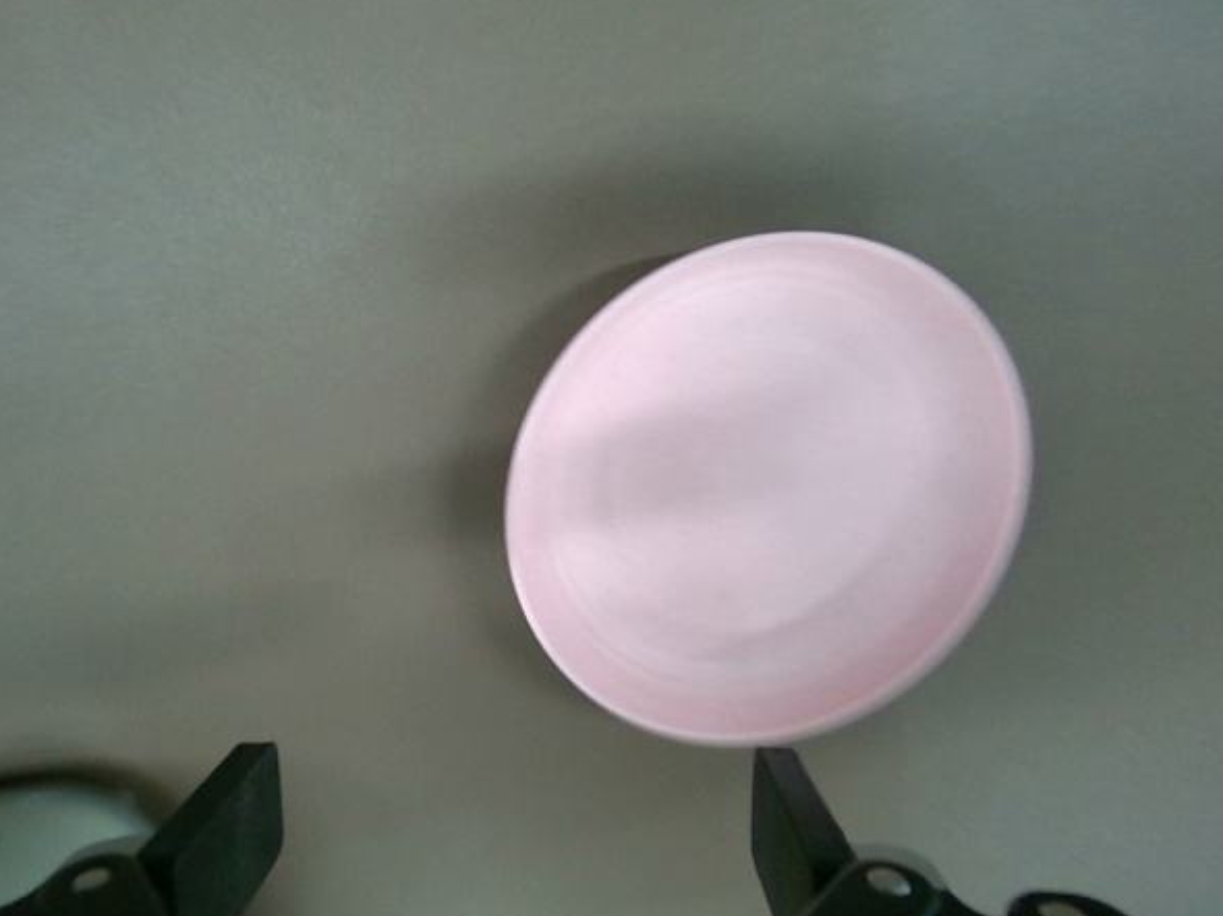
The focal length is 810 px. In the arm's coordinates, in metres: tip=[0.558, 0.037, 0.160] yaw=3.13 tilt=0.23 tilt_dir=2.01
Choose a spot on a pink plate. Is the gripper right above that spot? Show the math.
Pink plate: pixel (770, 473)
Spot straight below the gripper: (499, 534)
Offset right in the image ≈ 0.107 m
Offset up in the image ≈ 0.021 m
Image right, in the arm's axes = (cos(yaw), sin(yaw)) = (cos(3.13), sin(3.13)) = (-1.000, 0.012)
Image up, in the arm's axes = (-sin(yaw), cos(yaw)) = (-0.012, -1.000)
Move = offset right × image right + offset up × image up = 0.107 × (-1.000, 0.012) + 0.021 × (-0.012, -1.000) = (-0.107, -0.020) m
Target = tip + move = (0.558, 0.037) + (-0.107, -0.020) = (0.451, 0.017) m
Length of the move = √((-0.107)² + (-0.020)²) = 0.109 m
Lined up (within 0.02 m)? 0.109 ≥ 0.02, so no
